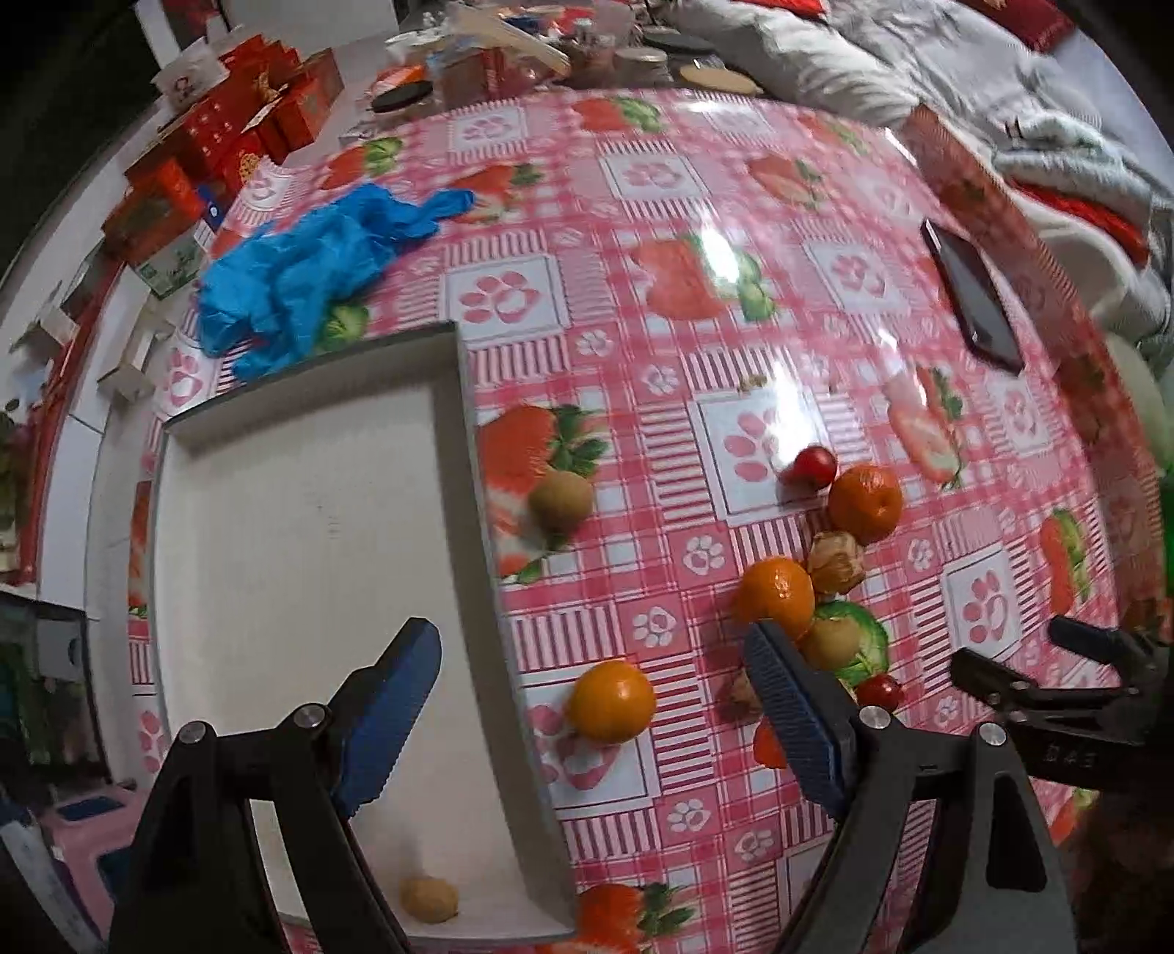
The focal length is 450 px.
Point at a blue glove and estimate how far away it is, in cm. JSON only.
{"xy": [309, 272], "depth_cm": 21.9}
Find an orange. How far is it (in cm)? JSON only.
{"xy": [613, 699], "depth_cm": 16.2}
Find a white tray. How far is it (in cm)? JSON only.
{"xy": [294, 514], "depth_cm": 20.7}
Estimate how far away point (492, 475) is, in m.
0.219
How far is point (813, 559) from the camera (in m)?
0.193
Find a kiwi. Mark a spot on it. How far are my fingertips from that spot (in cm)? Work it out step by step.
Where the fingertips would meet: at (591, 619), depth: about 13.1 cm
Kiwi: at (562, 501), depth: about 19.4 cm
Forward = object depth - fingertip depth = 19.4 - 13.1 = 6.3 cm
Right of the fingertips: about -1.2 cm
Down from the fingertips: about -3.5 cm
Straight-line distance = sqrt(forward^2 + right^2 + down^2) = sqrt(6.3^2 + (-1.2)^2 + (-3.5)^2) = 7.3 cm
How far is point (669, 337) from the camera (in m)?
0.243
